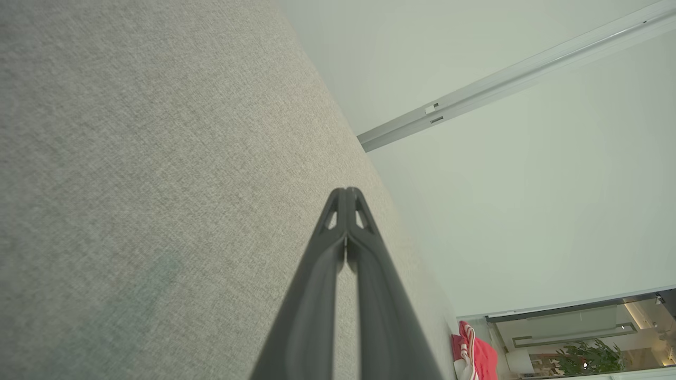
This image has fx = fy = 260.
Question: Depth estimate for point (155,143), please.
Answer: 14.3 cm.

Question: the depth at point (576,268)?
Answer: 88.8 cm.

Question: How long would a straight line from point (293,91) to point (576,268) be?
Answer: 116.1 cm.

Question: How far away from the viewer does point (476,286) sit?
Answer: 105.9 cm.

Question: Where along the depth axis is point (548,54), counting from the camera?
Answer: 55.5 cm.

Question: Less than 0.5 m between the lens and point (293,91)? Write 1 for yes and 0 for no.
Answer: 1

